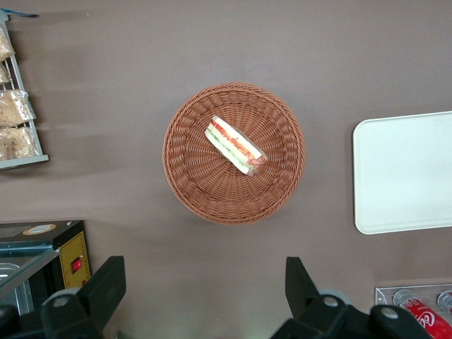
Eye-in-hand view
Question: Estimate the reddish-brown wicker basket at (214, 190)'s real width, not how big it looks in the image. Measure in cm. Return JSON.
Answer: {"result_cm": 28.9}

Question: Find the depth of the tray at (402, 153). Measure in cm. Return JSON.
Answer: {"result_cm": 61.2}

